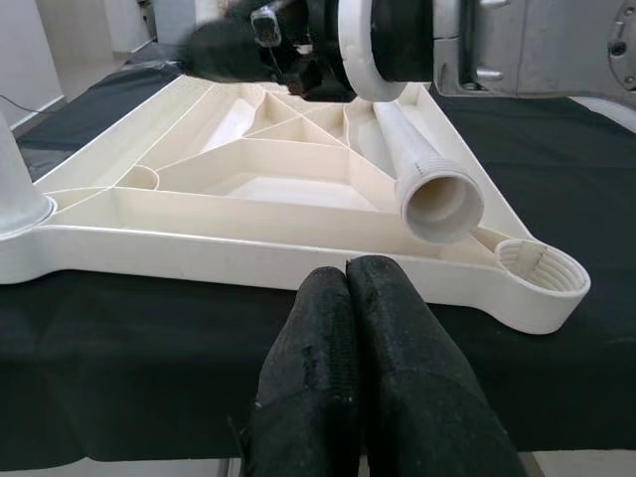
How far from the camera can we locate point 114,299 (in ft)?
0.676

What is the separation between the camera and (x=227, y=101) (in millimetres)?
455

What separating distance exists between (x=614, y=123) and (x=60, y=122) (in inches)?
26.86

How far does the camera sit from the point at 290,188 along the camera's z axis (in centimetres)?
31.9

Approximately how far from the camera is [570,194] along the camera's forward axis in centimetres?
36.2

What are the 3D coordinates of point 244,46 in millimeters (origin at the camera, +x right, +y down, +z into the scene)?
(-33, -79, 167)

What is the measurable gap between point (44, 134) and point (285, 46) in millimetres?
346

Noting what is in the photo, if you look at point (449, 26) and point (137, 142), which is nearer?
point (449, 26)

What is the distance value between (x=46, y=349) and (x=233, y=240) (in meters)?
0.098

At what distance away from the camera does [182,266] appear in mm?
212

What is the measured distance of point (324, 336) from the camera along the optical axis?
0.218 ft

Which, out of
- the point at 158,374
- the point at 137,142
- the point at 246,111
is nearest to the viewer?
the point at 158,374

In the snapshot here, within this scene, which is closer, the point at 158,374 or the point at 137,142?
the point at 158,374

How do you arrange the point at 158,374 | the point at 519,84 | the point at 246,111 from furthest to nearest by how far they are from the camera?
the point at 246,111
the point at 158,374
the point at 519,84

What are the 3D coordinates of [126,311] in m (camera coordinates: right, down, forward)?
(-0.098, 0.036, 0.201)

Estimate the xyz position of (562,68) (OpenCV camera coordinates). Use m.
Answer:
(0.076, -0.054, 0.129)

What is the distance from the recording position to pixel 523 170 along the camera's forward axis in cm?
39.8

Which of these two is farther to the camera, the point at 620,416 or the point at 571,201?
the point at 571,201

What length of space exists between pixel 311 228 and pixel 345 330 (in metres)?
0.176

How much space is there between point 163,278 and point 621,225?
1.119 ft

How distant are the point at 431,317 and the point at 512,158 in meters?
0.402

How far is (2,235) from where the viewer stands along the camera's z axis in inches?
7.87

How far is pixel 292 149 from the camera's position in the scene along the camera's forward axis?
12.77 inches
